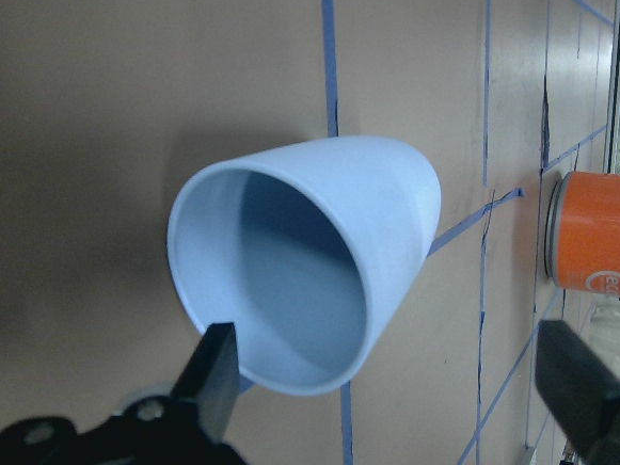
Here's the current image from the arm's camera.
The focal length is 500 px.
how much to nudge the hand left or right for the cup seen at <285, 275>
Left: 4.0 cm
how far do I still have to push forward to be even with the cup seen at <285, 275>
5.3 cm
